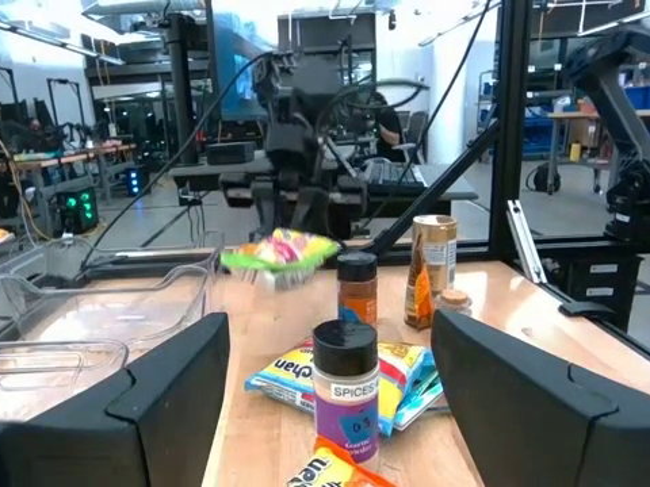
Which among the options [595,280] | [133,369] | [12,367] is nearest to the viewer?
[133,369]

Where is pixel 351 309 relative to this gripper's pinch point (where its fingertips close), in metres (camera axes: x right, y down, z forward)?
(0.027, 0.052, 0.376)

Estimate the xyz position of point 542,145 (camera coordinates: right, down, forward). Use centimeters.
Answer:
(220.5, -100.4, 468.3)

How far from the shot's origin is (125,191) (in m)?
5.083

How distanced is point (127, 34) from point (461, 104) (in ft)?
11.852

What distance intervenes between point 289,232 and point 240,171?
5.15 inches

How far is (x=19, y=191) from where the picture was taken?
3.866 metres

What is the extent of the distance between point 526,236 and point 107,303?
67.0cm

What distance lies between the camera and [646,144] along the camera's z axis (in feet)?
2.513

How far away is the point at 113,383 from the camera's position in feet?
0.216

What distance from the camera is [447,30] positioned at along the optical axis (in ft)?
14.272

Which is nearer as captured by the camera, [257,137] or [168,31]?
[168,31]

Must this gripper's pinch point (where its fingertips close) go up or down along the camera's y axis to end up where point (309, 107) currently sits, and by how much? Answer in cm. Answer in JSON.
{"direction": "up", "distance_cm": 18.1}

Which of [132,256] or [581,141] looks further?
[581,141]

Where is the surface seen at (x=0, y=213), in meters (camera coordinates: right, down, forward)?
(-3.029, -0.286, 3.806)

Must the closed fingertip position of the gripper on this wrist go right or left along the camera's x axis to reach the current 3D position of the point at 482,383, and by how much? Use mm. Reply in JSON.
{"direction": "right", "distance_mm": 29}

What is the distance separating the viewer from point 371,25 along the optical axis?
170.49 inches

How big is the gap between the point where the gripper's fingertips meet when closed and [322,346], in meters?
0.187

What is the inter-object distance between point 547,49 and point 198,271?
194.45 inches

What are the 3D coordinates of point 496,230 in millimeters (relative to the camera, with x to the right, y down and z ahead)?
(292, -22, 782)

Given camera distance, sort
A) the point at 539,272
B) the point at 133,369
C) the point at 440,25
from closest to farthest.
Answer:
the point at 133,369 → the point at 539,272 → the point at 440,25

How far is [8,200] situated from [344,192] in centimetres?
451.0

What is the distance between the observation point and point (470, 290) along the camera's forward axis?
2.159 ft

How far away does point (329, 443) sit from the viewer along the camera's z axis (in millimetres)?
303

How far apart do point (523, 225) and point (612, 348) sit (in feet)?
0.952

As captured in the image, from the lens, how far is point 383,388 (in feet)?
1.215
